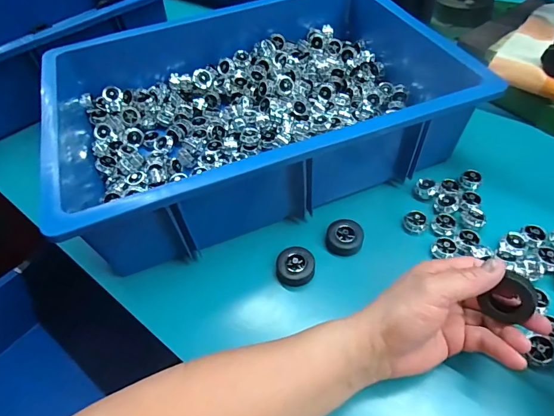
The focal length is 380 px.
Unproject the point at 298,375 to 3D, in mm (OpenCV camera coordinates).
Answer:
(15, 115, 261)

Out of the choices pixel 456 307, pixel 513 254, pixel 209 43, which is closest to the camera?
pixel 456 307

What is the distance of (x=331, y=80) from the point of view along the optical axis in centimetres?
53.1

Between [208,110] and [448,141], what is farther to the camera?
[208,110]

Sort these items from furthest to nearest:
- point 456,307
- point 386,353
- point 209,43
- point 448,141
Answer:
point 209,43 > point 448,141 > point 456,307 > point 386,353

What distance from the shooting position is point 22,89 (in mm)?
533

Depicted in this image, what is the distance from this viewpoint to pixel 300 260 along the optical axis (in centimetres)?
36.9

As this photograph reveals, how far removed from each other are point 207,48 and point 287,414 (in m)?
0.484

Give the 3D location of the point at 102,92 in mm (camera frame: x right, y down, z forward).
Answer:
(-236, -157, 512)

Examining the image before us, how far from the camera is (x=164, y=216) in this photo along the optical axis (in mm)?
324

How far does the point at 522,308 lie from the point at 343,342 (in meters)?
0.132

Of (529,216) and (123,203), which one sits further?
(529,216)

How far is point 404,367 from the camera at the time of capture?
0.914ft

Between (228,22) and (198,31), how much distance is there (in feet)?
0.152

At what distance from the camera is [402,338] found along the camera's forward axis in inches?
10.45

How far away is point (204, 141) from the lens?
48.0 centimetres

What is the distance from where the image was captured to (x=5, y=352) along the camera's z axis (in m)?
0.622

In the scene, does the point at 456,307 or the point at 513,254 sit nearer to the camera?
the point at 456,307

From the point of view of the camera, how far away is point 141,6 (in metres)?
0.584

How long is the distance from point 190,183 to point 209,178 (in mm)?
16

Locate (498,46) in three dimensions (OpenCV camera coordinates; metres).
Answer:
(0.295, -0.216, 0.493)

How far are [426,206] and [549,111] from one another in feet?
0.730

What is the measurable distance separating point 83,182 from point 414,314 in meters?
0.385
